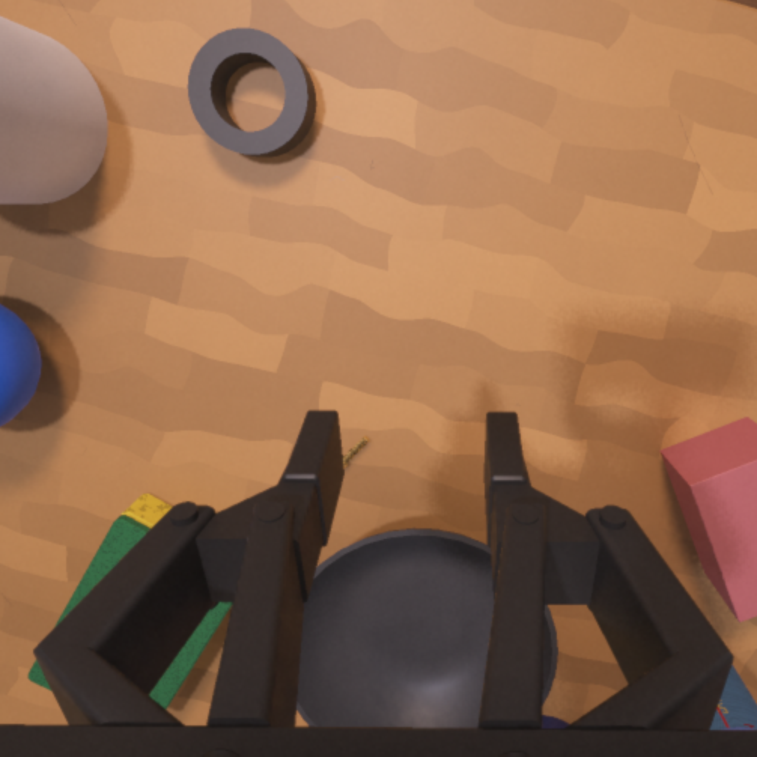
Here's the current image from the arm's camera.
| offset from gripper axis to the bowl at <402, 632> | left: 0.02 meters, then down: 0.22 meters |
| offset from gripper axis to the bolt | left: 0.04 meters, then down: 0.11 meters |
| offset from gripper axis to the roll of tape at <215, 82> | left: 0.10 meters, then up: 0.06 meters |
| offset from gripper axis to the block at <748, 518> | right: 0.14 meters, then down: 0.12 meters |
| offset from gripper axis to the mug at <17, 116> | left: 0.15 meters, then up: 0.05 meters |
